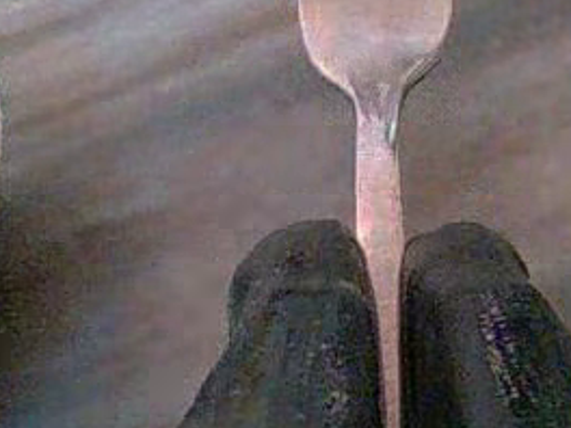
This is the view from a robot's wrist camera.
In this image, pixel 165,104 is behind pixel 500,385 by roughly 10.5 centimetres.
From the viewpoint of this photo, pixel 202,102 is 16.8 centimetres away.
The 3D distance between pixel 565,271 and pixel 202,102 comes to 7.9 centimetres.
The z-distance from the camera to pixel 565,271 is 11.6 centimetres.
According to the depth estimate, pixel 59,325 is 14.4 centimetres from the camera.
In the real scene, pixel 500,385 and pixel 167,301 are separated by 8.0 centimetres, point to point.
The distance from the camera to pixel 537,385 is 6.7 centimetres.
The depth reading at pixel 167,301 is 13.8 centimetres.
